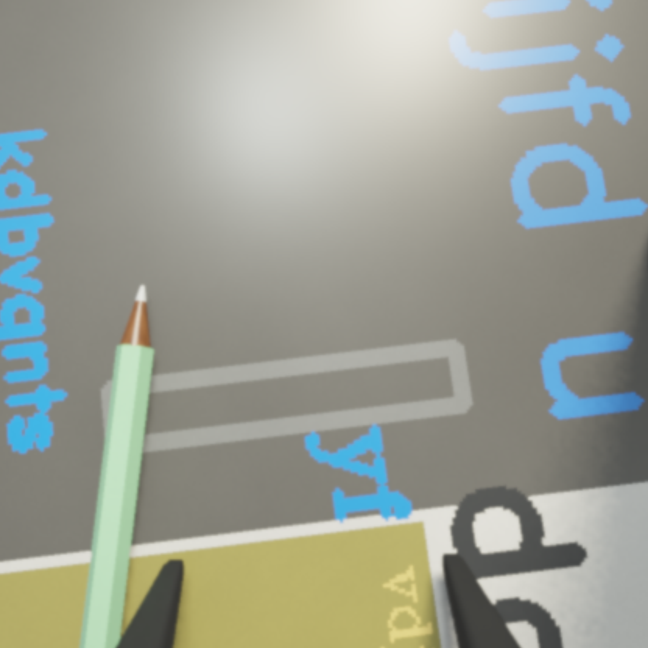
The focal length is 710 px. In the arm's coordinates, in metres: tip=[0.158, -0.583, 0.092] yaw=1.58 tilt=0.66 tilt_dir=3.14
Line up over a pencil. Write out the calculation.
Pencil: at (116, 500)
Going straight down, the gripper lands at: (312, 557)
Error right in the picture ≈ -0.037 m
Error up in the picture ≈ 0.012 m
Picture right, in the arm's axes = (cos(yaw), sin(yaw)) = (cos(1.58), sin(1.58)) = (-0.009, 1.000)
Picture up, in the arm's axes = (-sin(yaw), cos(yaw)) = (-1.000, -0.009)
Move = error right * picture right + error up * picture up = -0.037 * (-0.009, 1.000) + 0.012 * (-1.000, -0.009) = (-0.012, -0.037) m
New position = tip + move = (0.158, -0.583) + (-0.012, -0.037) = (0.146, -0.620) m
Length of the move = sqrt((-0.012)^2 + (-0.037)^2) = 0.039 m
Lined up before the move (within 0.02 m)? 0.039 >= 0.02, so no
